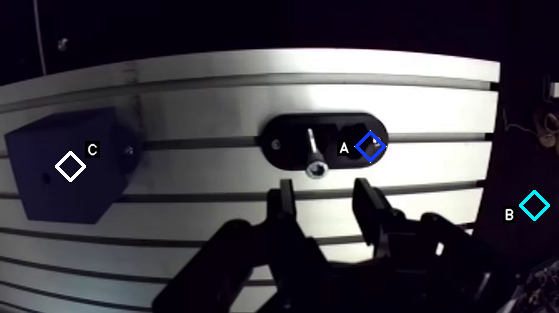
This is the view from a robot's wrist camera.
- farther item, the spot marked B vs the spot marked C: the spot marked B
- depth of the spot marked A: 0.247 m
